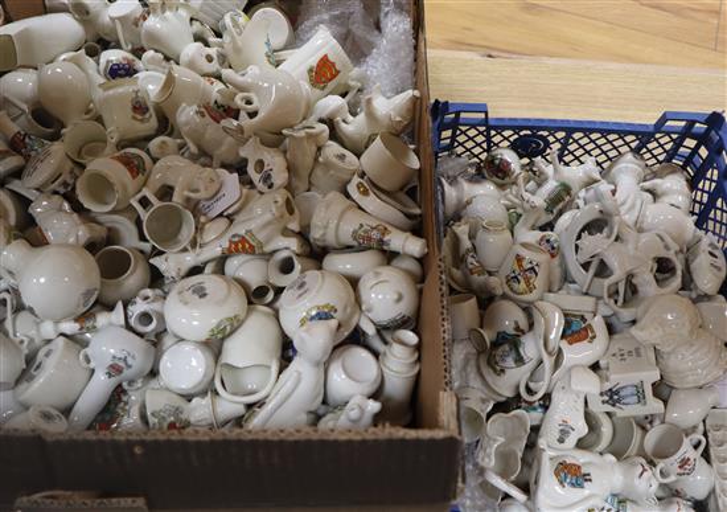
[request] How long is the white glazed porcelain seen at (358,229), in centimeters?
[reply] 9.5
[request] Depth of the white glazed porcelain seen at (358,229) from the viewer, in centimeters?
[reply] 84.5
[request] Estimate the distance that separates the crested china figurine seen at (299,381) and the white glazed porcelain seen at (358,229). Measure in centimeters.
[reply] 14.4
